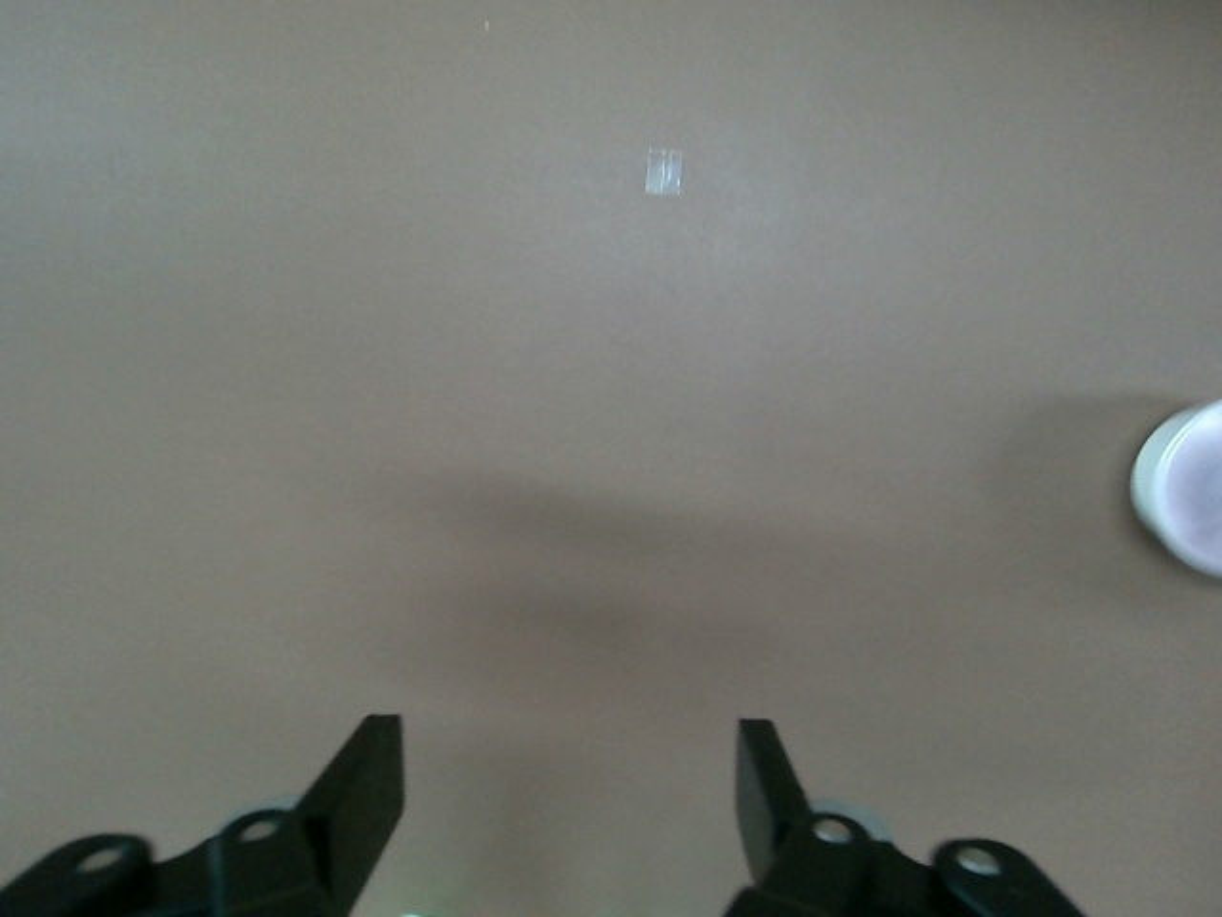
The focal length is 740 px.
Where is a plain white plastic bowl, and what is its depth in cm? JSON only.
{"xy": [1177, 469], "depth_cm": 49.8}
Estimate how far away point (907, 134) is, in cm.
50.1
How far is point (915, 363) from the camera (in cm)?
52.7
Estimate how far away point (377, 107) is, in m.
0.526
